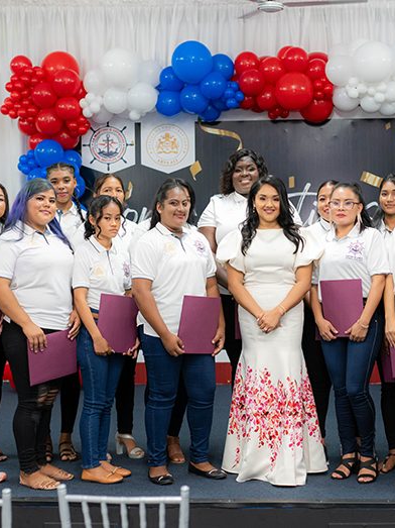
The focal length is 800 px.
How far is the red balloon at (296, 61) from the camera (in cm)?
570.7
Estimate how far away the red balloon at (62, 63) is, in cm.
580.9
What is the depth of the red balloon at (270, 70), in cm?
569.1
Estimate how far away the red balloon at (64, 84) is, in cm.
568.8
